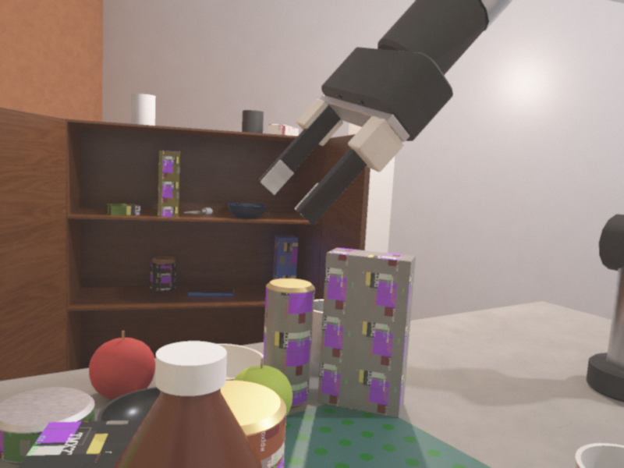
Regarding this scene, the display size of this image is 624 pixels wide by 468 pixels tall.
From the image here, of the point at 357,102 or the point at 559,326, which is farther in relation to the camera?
the point at 559,326

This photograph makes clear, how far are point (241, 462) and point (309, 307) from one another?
344 millimetres

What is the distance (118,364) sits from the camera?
549 mm

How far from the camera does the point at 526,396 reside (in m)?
0.64

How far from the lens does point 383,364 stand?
1.854ft

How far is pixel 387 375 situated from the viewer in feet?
1.85

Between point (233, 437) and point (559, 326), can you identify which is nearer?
point (233, 437)

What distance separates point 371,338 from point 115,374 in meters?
0.27

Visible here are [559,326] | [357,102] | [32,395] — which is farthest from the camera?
[559,326]

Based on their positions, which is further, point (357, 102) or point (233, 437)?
point (357, 102)

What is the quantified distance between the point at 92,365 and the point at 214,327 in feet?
4.61

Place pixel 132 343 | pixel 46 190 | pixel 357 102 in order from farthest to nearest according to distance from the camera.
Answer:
1. pixel 46 190
2. pixel 132 343
3. pixel 357 102

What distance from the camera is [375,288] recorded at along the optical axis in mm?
559

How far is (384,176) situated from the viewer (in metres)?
1.83

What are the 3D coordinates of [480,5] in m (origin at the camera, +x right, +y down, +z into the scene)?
(0.123, -0.167, 0.387)

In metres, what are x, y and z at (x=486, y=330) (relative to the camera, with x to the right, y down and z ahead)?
(0.299, 0.165, 0.911)

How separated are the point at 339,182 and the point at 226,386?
0.16 meters

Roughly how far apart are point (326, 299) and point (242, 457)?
0.35 m

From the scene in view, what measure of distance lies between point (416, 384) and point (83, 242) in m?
1.44

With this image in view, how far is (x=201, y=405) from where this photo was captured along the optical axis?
0.22 meters

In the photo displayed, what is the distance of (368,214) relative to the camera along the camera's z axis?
1.82 metres

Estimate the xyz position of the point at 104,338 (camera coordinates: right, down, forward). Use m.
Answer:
(-0.717, 0.363, 1.837)

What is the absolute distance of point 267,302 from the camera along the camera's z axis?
57.2cm
